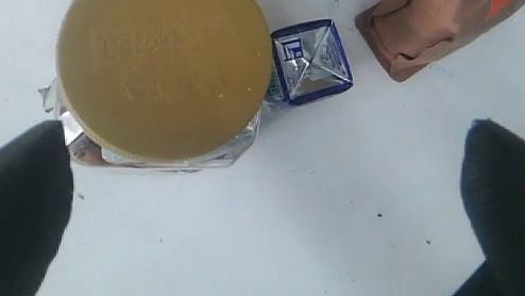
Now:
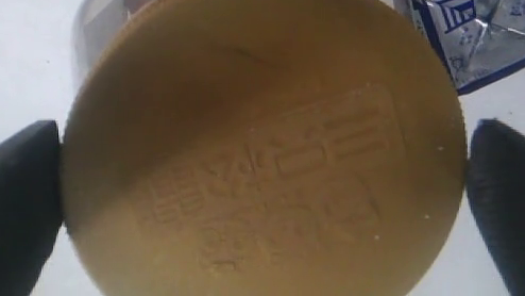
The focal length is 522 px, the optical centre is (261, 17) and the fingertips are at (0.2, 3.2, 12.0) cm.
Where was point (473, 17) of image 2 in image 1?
[301, 57]
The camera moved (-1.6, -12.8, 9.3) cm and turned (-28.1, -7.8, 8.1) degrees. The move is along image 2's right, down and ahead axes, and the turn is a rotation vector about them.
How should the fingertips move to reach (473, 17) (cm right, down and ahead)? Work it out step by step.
Same point in image 1: (301, 57)
Lens distortion: small
Corrected for the turn = (301, 57) rotated by (28.1, 7.8, -8.1) degrees = (368, -227)
Shift in y = -227 − 17 = -244 px
Pixels from centre = -227 − 17 = -244 px
Depth = (focal length × move down − pixels from centre × move ahead) ÷ shift = (522 × (-12.8) − (-244) × 9.3) ÷ (-244) = (-6681.6 − (-2269.2)) ÷ (-244) = -4412.4 ÷ (-244) = 18.1 cm
Right of the camera = (x − centre x) × depth ÷ focal length = (473 − 261) × 18.1 ÷ 522 = 7.4 cm
Down from the camera = (y − centre y) × depth ÷ focal length = (17 − 17) × 18.1 ÷ 522 = 0.0 cm
From the fingertips = (right, down, depth) − fingertips = (7.4, 0.0, 18.1) − (0.2, 3.2, 12.0) = (7.2, -3.2, 6.1) cm
Between the fingers? no
